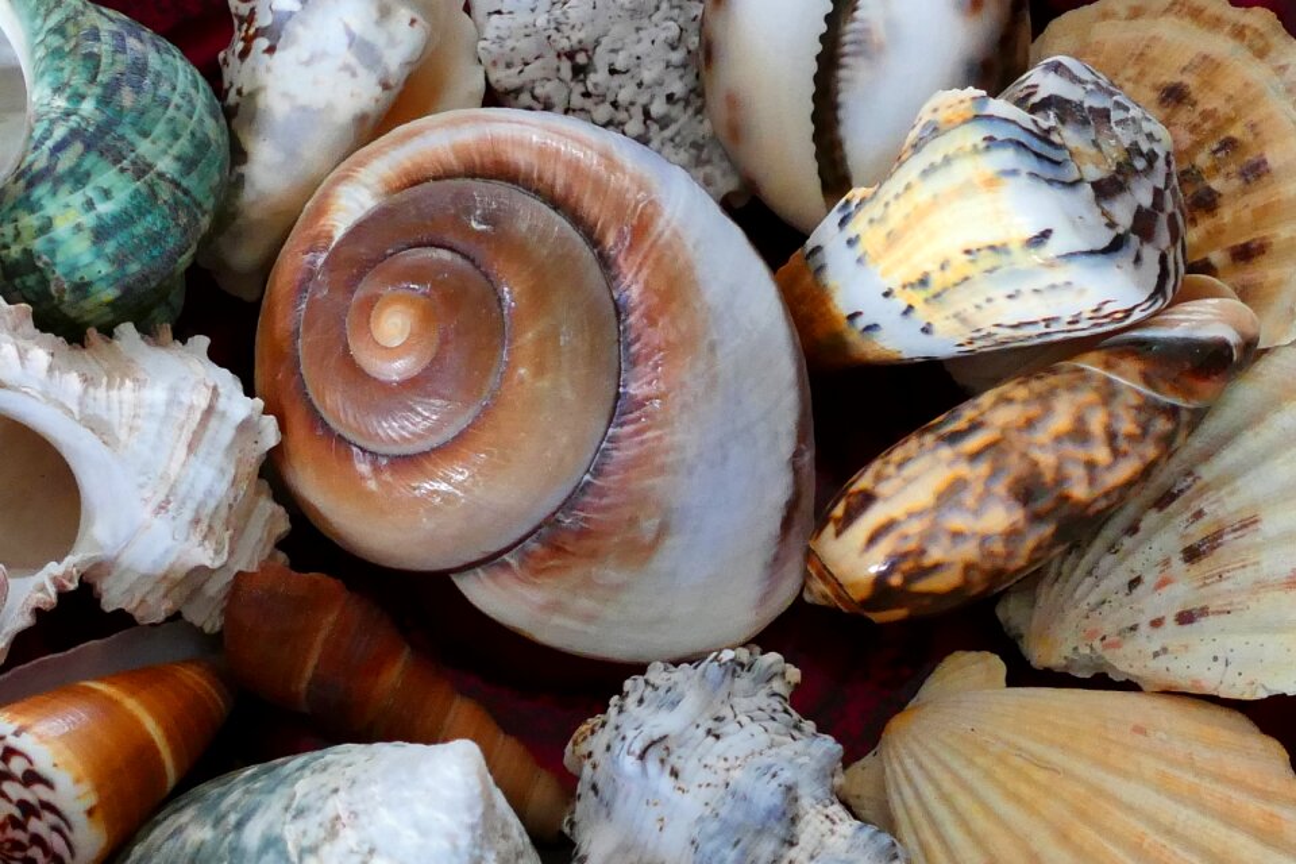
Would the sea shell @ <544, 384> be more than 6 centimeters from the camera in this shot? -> yep
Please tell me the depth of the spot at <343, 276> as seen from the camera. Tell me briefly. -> Somewhere near 15.2 centimeters.
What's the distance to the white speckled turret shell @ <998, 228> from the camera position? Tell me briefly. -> Its depth is about 14.9 centimeters.
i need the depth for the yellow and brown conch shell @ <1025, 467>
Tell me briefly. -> About 15.4 centimeters from the camera.
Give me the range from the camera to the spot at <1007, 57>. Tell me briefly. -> Around 16.6 centimeters.
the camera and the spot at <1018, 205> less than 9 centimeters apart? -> nope
